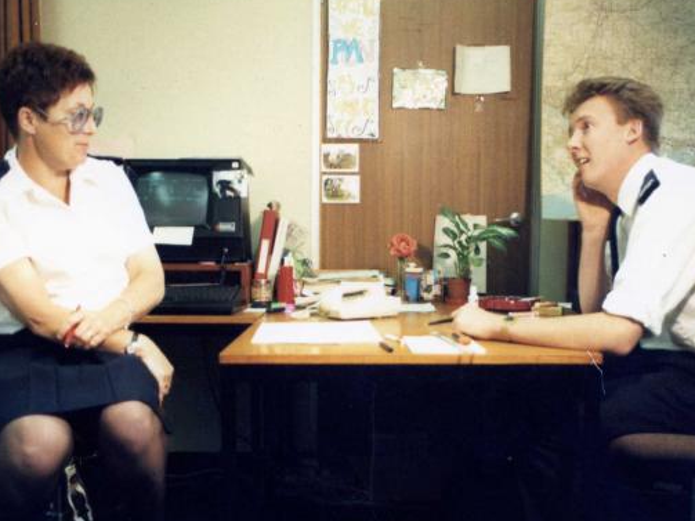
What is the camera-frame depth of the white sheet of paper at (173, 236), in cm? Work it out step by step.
Opposite edges: (153, 236), (193, 236)
Actual size parallel to the image plane: about 13.9 cm
Size in the image = 193 - 153 = 40 px
Focal length: about 710 px
Distance from the camera = focal length * actual size / size in the image = 710 * 13.9 / 40 = 246.7 cm
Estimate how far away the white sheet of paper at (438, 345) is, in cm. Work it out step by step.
Opposite edges: (403, 345), (480, 345)
Actual size parallel to the image plane: about 16.8 cm
Size in the image = 480 - 403 = 77 px
Distance from the camera = focal length * actual size / size in the image = 710 * 16.8 / 77 = 154.9 cm
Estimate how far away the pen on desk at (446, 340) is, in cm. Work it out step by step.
Opposite edges: (435, 332), (459, 350)
Actual size parallel to the image plane: about 7.1 cm
Size in the image = sqrt((459 - 435)^2 + (350 - 332)^2) = 30 px
Distance from the camera = focal length * actual size / size in the image = 710 * 7.1 / 30 = 168.0 cm
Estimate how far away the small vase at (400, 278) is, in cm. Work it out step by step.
Opposite edges: (400, 257), (400, 297)
Actual size parallel to the image plane: about 14.8 cm
Size in the image = 297 - 257 = 40 px
Distance from the camera = focal length * actual size / size in the image = 710 * 14.8 / 40 = 262.7 cm
